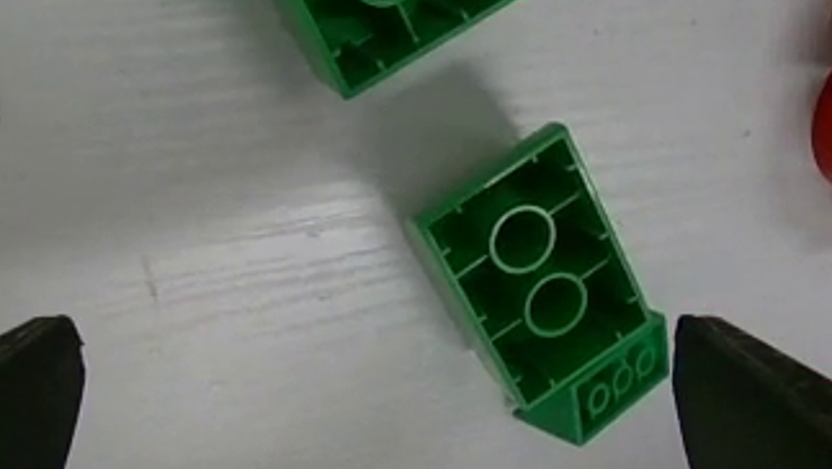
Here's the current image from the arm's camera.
Q: Which sideways direction is away from the green brick seen at [519, 246] for the gripper, left or right?
A: Left
Q: gripper goes 0.02 metres forward, fingertips past the green brick seen at [519, 246]? (yes/no)
A: No
